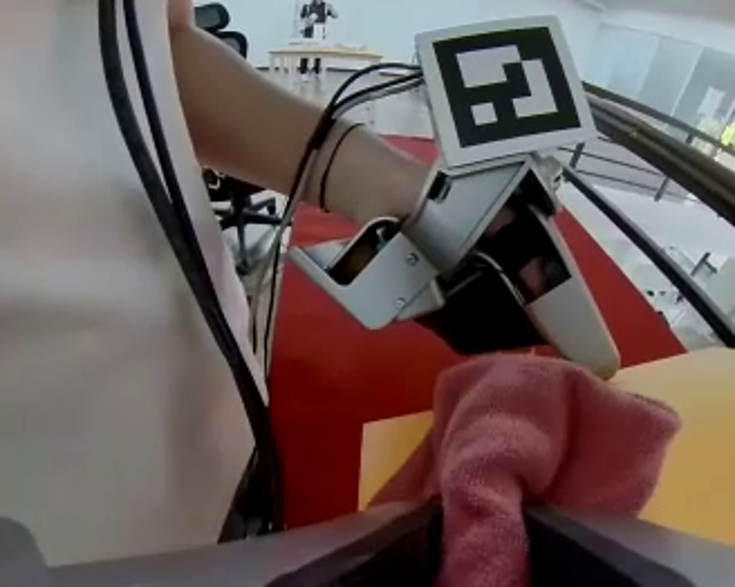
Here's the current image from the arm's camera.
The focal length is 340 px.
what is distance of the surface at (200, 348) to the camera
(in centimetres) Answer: Approx. 20.4 cm.
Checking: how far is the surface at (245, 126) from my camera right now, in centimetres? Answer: Approx. 22.0 cm.
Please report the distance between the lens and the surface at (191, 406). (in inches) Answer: Approx. 7.3 in.
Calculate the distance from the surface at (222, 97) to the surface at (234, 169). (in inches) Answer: Approx. 1.9 in.
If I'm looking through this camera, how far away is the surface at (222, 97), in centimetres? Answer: Approx. 21.8 cm.
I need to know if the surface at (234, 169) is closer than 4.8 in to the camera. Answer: Nope.
